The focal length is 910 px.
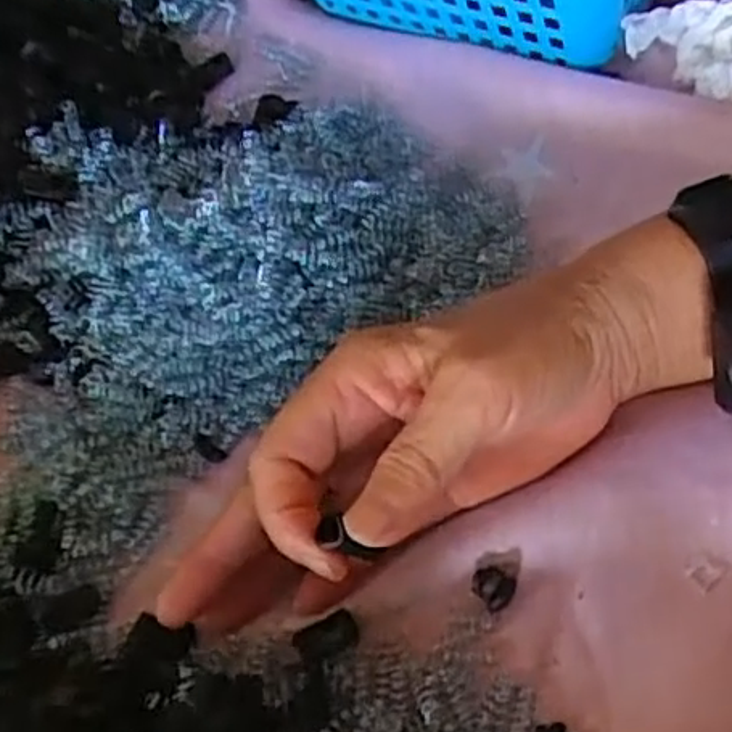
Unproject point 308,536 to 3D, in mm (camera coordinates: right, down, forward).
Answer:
(-15, 49, 265)

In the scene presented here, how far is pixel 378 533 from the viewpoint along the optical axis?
25.6cm

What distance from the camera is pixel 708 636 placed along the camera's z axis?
27.9 centimetres

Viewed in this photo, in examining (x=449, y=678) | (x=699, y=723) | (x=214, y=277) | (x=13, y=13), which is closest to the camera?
(x=699, y=723)

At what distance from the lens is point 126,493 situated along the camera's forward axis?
1.163 feet

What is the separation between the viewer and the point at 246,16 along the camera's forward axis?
50.8cm

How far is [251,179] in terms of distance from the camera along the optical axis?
0.393 m

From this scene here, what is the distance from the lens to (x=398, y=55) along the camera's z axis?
465 mm

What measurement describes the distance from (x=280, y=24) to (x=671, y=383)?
306 mm

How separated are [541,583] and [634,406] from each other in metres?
0.071

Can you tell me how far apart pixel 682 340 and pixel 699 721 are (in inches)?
4.81

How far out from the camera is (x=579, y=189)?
1.317ft

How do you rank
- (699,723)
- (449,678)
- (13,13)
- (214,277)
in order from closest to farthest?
1. (699,723)
2. (449,678)
3. (214,277)
4. (13,13)

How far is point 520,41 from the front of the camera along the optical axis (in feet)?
1.390

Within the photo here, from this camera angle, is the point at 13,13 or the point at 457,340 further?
the point at 13,13

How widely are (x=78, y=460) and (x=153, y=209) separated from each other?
0.356ft

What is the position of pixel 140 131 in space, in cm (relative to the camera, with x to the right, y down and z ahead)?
(-10.2, -11.0, 44.9)

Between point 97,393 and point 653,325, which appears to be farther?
point 97,393

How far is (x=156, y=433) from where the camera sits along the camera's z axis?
364mm

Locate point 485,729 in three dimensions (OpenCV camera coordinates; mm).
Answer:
(38, 113, 282)

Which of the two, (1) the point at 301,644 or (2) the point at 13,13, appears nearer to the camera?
(1) the point at 301,644

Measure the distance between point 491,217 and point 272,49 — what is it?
17.8 cm
